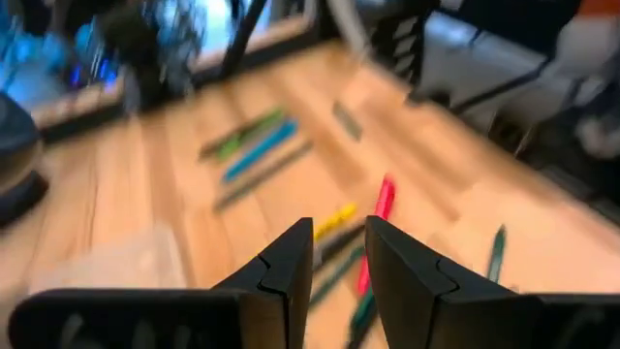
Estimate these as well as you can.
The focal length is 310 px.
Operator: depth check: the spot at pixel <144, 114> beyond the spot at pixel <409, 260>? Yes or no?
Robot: yes
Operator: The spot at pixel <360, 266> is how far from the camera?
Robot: 29.3 centimeters
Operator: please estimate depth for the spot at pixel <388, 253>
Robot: 8.0 centimeters
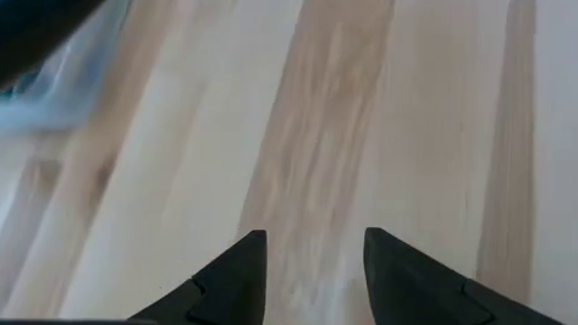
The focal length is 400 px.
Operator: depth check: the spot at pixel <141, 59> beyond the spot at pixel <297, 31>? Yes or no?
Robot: yes
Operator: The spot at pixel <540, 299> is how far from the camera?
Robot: 11.3 centimeters
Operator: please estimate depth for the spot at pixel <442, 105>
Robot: 14.8 centimeters
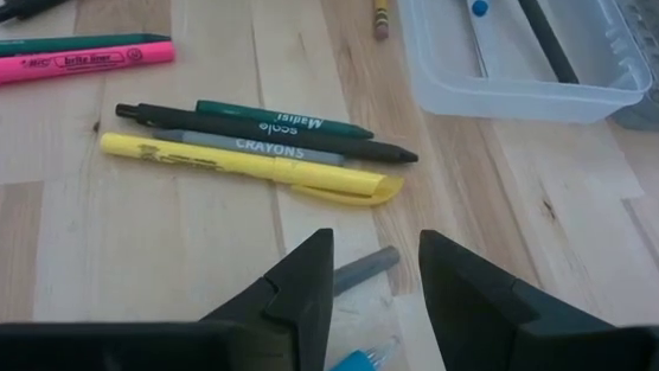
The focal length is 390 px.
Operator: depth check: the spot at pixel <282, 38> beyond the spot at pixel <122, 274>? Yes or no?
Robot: yes
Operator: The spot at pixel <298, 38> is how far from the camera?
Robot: 22.3 centimeters
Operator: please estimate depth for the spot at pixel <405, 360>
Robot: 16.2 centimeters
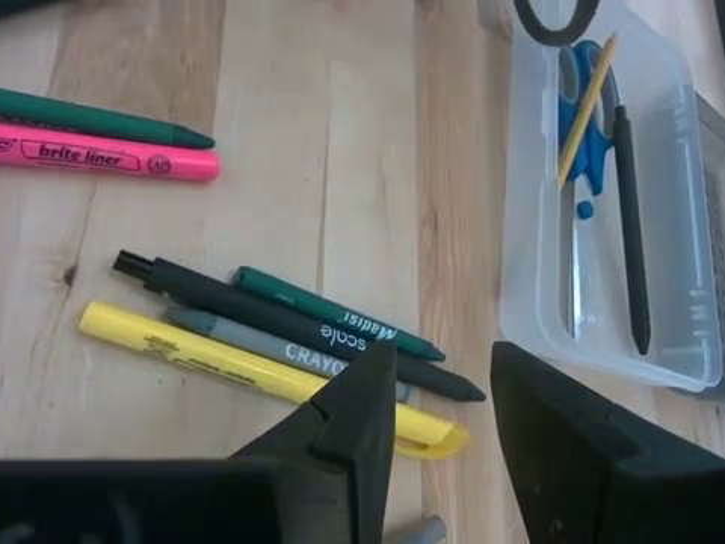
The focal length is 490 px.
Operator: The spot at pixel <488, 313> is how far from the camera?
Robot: 22.1 centimeters
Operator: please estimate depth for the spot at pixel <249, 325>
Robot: 15.8 centimeters
